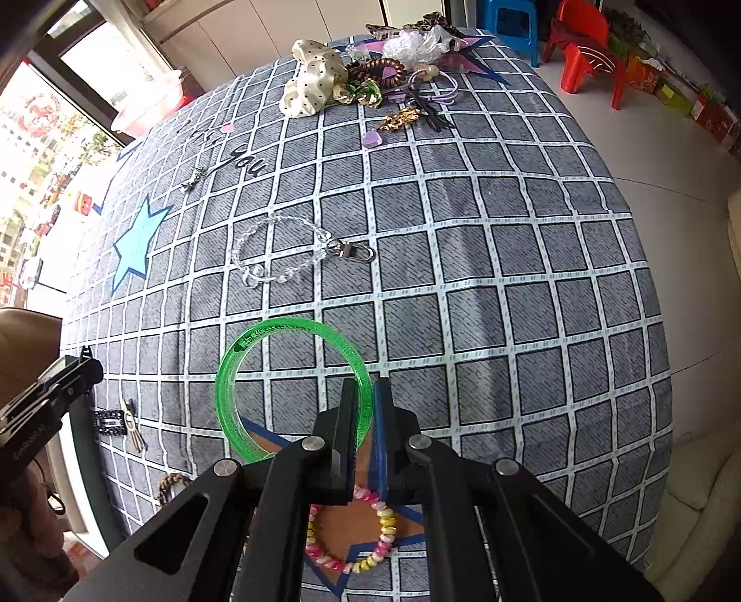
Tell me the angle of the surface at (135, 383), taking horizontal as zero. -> Roughly 0 degrees
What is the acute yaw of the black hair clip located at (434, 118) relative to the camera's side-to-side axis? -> Roughly 66 degrees
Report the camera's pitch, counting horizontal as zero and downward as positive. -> Roughly 72 degrees
